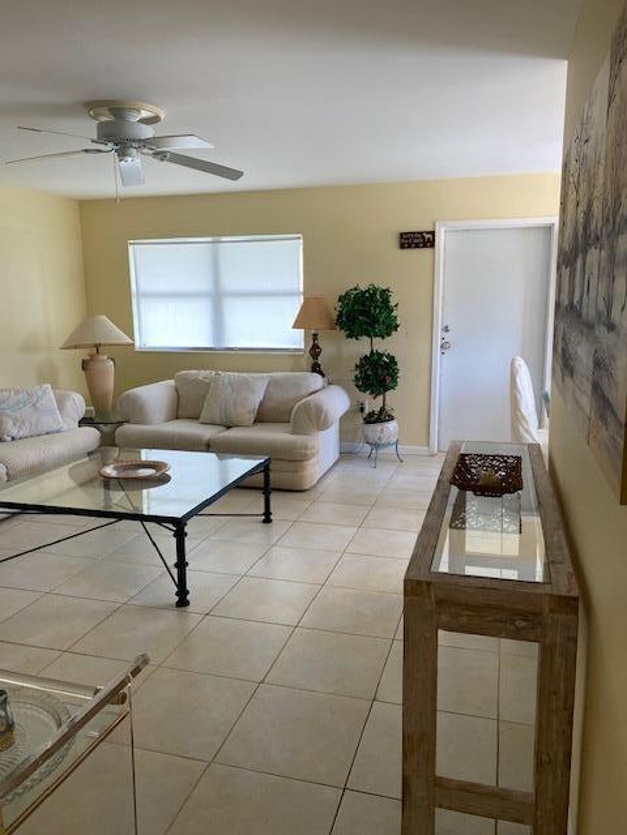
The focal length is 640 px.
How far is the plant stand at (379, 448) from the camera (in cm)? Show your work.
Opposite edges: (367, 457), (399, 450)
Physical size ≈ 28.6 cm
Apparent size = sqrt((399 - 367)^2 + (457 - 450)^2) = 33 px
Distance from the camera = focal length * physical size / apparent size = 640 * 28.6 / 33 = 554.7 cm
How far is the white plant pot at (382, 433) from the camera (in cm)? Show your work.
Opposite edges: (362, 433), (398, 433)
Physical size ≈ 29.5 cm
Apparent size = 398 - 362 = 36 px
Distance from the camera = focal length * physical size / apparent size = 640 * 29.5 / 36 = 524.4 cm
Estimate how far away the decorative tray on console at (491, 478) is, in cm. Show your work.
Opposite edges: (451, 476), (522, 476)
Physical size ≈ 26.1 cm
Apparent size = 522 - 451 = 71 px
Distance from the camera = focal length * physical size / apparent size = 640 * 26.1 / 71 = 235.3 cm
